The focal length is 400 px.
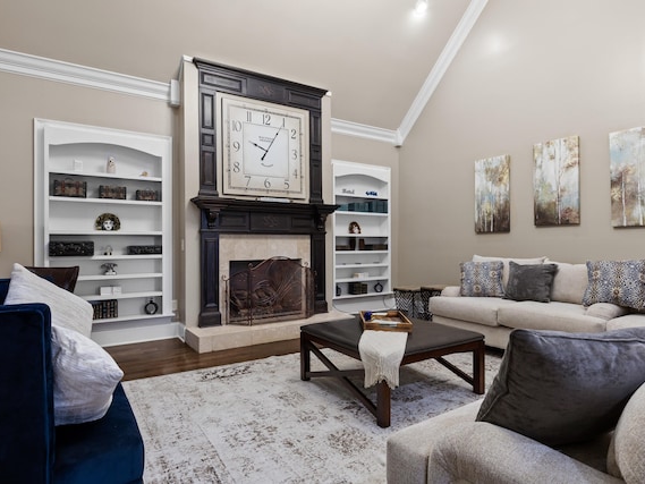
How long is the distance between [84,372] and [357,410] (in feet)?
5.86

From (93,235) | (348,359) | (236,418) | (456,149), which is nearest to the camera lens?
(236,418)

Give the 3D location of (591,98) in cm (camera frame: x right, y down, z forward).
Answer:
(285, -153, 422)

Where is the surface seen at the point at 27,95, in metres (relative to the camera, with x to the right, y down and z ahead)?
(-3.01, -1.49, 4.01)

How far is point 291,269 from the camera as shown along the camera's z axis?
5.04m

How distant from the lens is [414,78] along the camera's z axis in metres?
5.87

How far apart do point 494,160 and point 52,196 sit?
5.15 metres

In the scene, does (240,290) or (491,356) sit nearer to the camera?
(491,356)

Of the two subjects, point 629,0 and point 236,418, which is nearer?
point 236,418

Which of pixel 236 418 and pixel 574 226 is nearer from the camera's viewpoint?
pixel 236 418

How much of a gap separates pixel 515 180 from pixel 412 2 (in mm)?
2543

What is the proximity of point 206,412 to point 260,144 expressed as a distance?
130 inches

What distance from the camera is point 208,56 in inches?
179

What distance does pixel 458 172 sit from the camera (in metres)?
5.65

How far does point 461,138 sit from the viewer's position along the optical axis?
560 centimetres

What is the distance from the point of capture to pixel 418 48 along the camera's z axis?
17.9ft

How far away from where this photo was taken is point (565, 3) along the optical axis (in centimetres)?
445

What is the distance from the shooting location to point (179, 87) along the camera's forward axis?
4.62 meters

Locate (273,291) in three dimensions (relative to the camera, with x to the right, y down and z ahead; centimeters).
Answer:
(-60, 62, 488)

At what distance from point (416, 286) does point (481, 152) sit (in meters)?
2.05

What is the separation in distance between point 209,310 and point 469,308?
9.23 feet

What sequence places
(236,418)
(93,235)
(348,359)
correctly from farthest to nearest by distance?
(93,235), (348,359), (236,418)

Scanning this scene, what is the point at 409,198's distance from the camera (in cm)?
644
